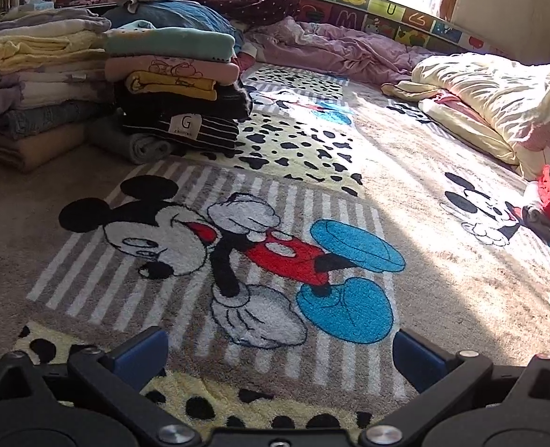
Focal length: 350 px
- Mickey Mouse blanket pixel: (443, 276)
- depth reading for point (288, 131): 65.7 centimeters.
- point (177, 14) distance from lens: 86.8 centimeters.
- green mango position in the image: Not in frame.
